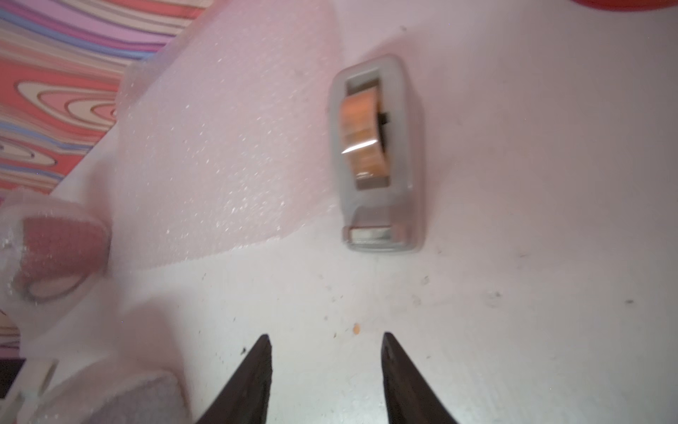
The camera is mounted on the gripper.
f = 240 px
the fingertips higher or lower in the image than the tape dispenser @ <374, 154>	lower
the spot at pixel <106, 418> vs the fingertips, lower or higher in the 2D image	lower
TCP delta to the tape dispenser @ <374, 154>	right by 1 inch / up by 2 inches / forward by 3 inches
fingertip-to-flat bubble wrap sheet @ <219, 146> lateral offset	left by 5 inches
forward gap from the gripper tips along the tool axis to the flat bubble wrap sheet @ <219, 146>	9 inches
